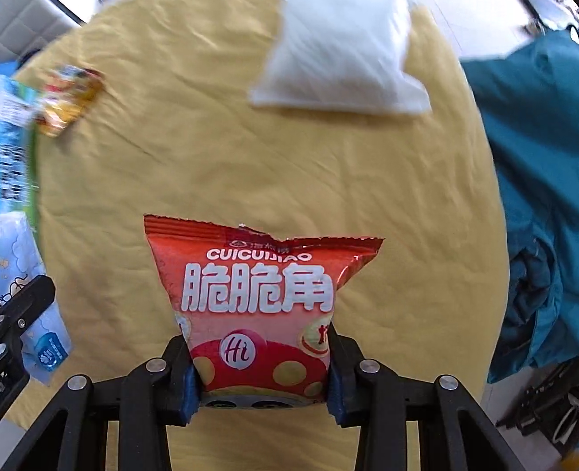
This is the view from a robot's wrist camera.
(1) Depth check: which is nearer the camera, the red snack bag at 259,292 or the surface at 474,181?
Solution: the red snack bag at 259,292
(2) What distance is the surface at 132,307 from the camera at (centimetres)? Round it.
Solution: About 18 centimetres from the camera.
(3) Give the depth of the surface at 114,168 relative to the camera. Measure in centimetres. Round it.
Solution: It's roughly 19 centimetres from the lens.
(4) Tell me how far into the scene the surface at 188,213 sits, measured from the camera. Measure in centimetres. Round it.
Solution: It's about 18 centimetres away.
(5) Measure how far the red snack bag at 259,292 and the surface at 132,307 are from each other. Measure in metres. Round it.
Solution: Best guess: 0.16 metres.
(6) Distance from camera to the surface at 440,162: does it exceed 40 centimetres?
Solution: nope
